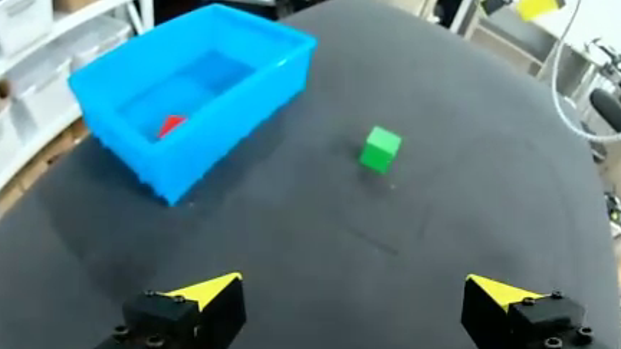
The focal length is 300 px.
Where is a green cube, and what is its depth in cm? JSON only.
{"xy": [380, 150], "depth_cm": 29.1}
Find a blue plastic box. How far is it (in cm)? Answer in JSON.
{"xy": [220, 66], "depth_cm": 35.5}
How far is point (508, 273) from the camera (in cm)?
26.3
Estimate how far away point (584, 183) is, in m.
0.428
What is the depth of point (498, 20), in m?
2.292
